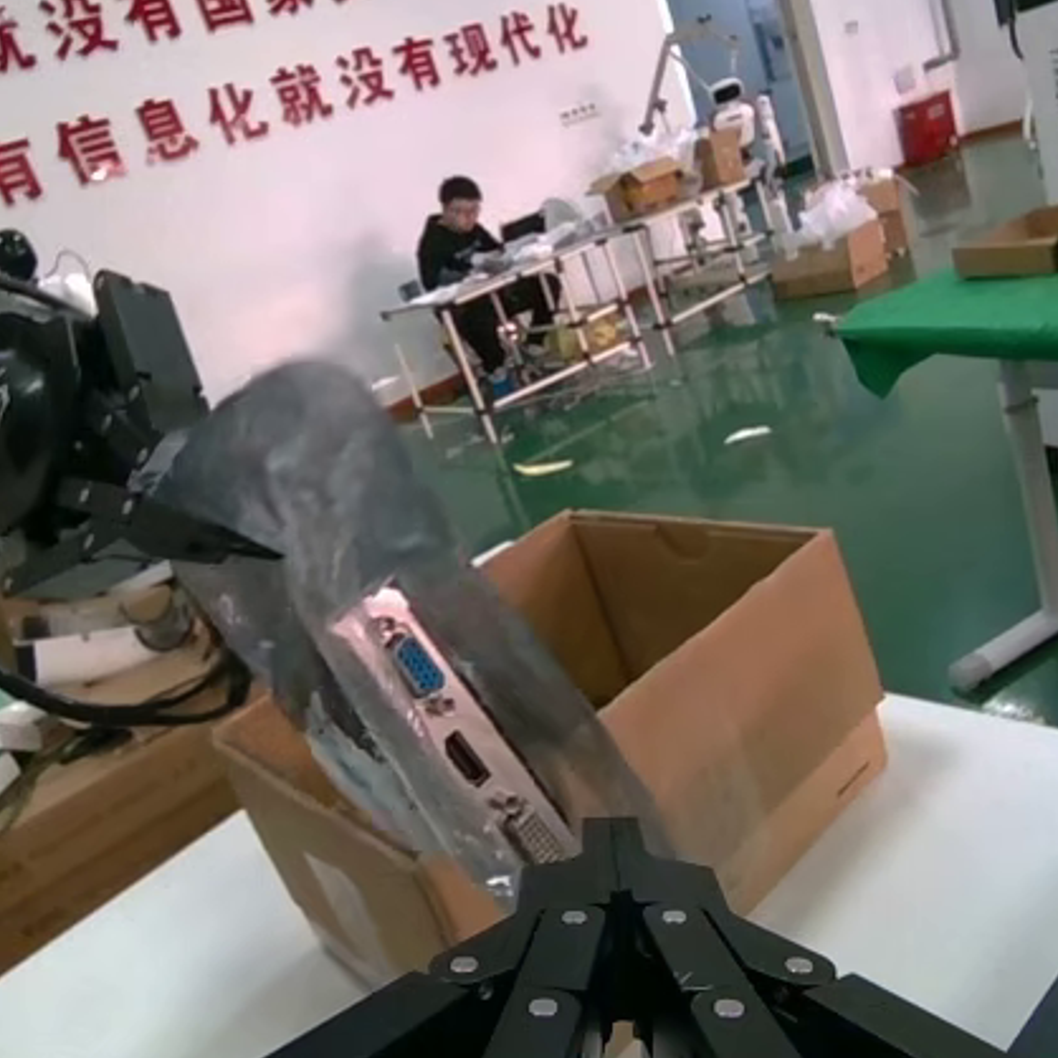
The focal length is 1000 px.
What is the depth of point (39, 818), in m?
1.611
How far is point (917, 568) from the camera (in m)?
2.261
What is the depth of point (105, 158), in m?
4.502
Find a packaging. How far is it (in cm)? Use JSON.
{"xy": [818, 272], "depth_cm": 482.5}
